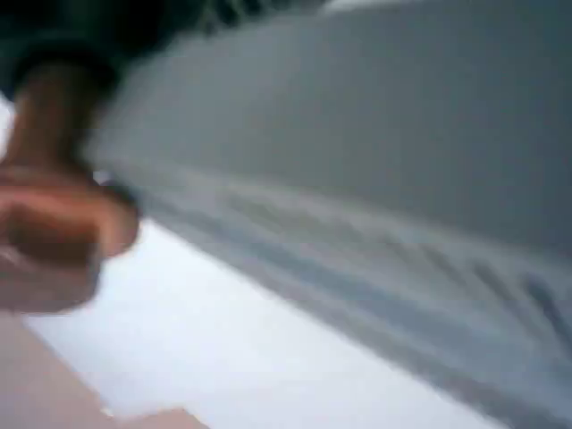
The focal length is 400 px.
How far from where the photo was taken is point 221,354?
0.735 ft

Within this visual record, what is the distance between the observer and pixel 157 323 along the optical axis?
234 mm

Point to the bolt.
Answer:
[54,215]

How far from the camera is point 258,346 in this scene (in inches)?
9.09

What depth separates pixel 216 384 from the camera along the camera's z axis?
211mm

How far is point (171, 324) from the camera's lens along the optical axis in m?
0.234
